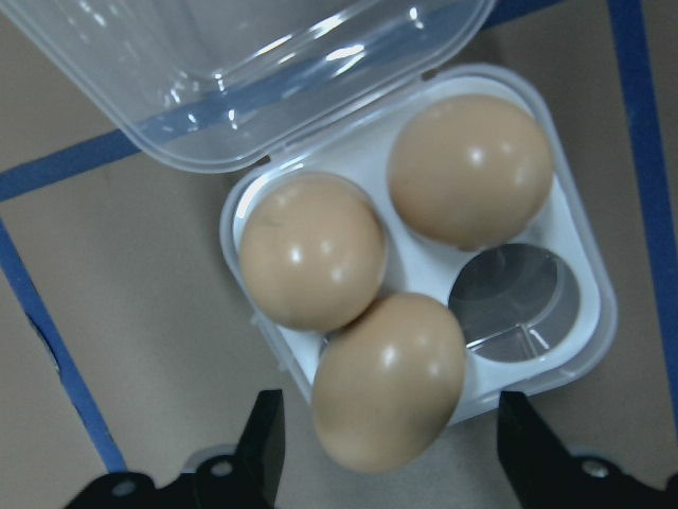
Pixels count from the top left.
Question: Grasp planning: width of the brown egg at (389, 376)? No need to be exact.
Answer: Just about 5 cm.

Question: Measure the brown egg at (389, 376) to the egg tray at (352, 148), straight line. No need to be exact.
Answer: 6 cm or so.

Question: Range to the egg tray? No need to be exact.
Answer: Somewhere near 14 cm.

